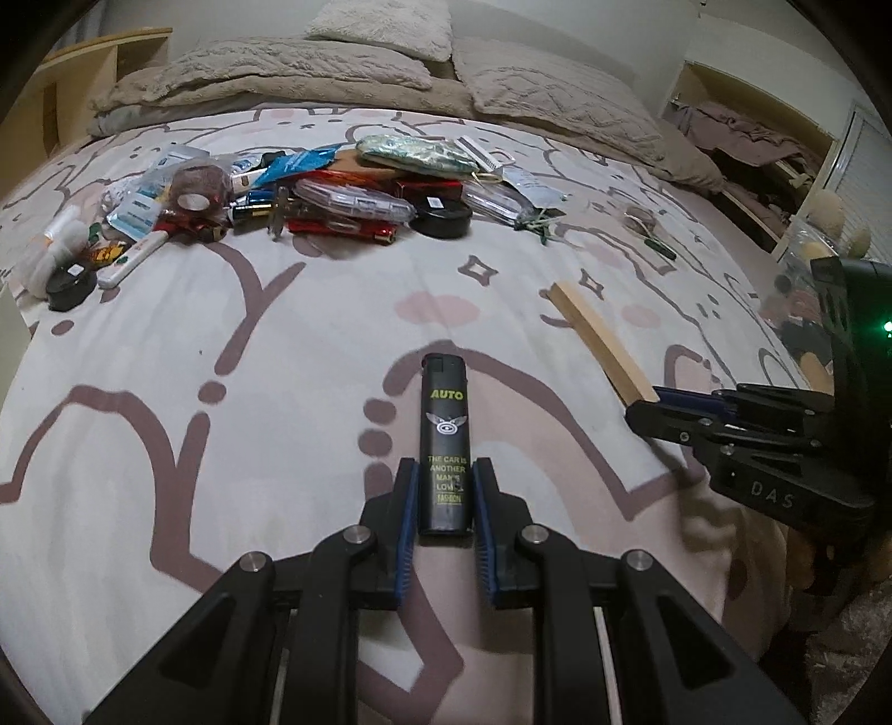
> How much jaw opening does the black lighter near (444, 497) require, in cm? Number only.
1.8
> Of the wooden stick near (624, 373) and the black lighter near (444, 497), which sits deeper in the scene?
wooden stick
